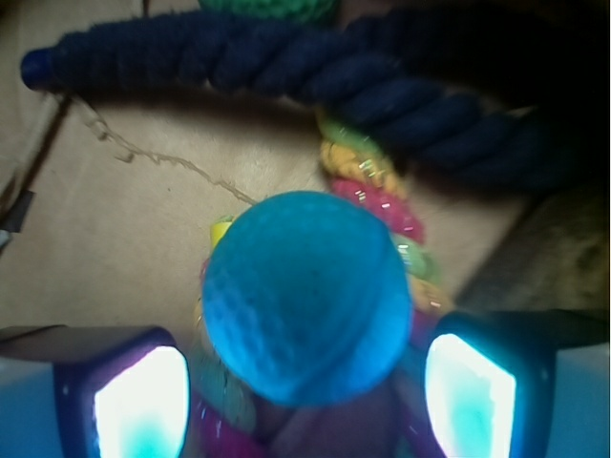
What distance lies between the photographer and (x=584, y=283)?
0.213ft

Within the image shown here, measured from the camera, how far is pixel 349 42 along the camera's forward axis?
0.216 ft

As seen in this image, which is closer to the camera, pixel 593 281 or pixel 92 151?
pixel 593 281

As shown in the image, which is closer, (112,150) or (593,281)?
(593,281)

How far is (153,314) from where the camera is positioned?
0.297 ft

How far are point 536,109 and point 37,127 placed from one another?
13.8 cm

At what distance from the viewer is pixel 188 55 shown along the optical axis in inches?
2.71

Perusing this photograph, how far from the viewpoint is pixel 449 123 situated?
0.216ft

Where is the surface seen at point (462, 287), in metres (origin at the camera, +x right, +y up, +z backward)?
(0.048, -0.015, -0.085)

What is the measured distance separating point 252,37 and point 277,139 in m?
0.032

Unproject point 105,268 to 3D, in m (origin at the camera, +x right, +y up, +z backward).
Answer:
(-0.055, -0.010, -0.092)

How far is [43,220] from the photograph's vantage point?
0.092m

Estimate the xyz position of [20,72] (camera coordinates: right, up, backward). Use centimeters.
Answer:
(-7.9, 4.7, -8.2)

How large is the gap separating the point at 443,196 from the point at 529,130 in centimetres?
2.7

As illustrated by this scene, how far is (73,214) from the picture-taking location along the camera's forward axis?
0.093 metres

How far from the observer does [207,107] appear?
9.5 centimetres

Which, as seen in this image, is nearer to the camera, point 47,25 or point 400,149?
point 400,149

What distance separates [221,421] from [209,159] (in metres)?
0.073

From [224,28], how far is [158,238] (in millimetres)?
59

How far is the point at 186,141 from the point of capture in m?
0.095

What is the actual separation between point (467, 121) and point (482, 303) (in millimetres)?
44
